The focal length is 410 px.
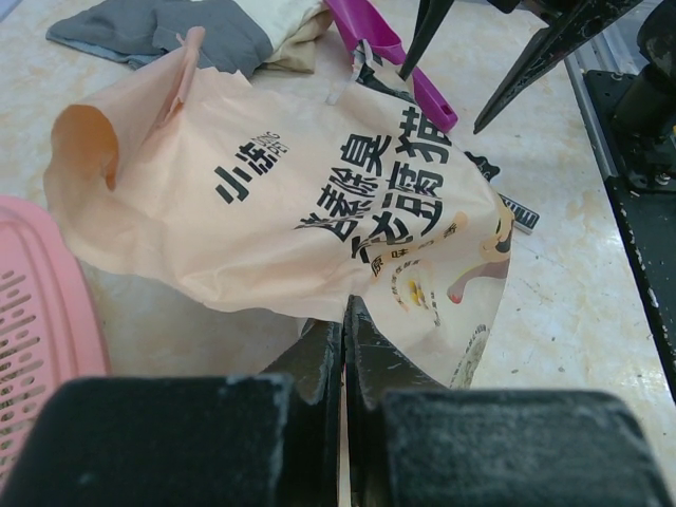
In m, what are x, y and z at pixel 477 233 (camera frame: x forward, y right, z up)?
(0.194, 0.063, 0.009)

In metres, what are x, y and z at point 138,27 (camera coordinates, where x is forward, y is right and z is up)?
(0.450, -0.225, 0.249)

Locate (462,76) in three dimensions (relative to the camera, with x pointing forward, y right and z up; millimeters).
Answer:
(508, 147, 220)

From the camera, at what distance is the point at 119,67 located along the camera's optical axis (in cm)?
46.2

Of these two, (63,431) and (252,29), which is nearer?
(63,431)

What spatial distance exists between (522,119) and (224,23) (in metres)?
0.344

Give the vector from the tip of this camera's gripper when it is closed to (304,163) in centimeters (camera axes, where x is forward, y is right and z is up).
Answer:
(2.0, -1.7, 5.6)

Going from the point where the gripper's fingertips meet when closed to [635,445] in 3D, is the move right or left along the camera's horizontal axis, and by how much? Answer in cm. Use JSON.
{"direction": "right", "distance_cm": 2.1}

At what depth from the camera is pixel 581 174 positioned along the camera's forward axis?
1.422 ft

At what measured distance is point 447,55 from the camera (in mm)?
529

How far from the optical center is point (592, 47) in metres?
0.569

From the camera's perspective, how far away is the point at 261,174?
0.473 ft

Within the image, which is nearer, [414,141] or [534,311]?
[414,141]

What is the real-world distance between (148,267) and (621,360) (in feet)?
1.177

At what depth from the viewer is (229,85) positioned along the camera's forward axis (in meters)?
0.184

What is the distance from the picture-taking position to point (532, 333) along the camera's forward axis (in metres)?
0.332

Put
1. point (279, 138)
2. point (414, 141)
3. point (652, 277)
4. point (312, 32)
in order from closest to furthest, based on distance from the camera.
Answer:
point (279, 138)
point (414, 141)
point (652, 277)
point (312, 32)

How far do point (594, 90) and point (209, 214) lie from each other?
547 millimetres

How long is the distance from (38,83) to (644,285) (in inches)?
25.04

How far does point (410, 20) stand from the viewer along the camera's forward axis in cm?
56.5

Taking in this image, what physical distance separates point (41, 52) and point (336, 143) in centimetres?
46.7

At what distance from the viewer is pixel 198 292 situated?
0.108 metres

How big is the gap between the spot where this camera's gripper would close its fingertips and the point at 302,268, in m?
0.030

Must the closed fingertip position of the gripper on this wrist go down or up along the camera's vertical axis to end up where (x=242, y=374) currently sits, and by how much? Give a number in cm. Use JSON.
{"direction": "down", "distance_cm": 6.7}

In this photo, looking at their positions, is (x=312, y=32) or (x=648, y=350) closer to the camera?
(x=648, y=350)

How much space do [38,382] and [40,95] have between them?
1.208ft

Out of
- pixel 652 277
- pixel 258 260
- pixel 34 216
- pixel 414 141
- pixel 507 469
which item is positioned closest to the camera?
pixel 507 469
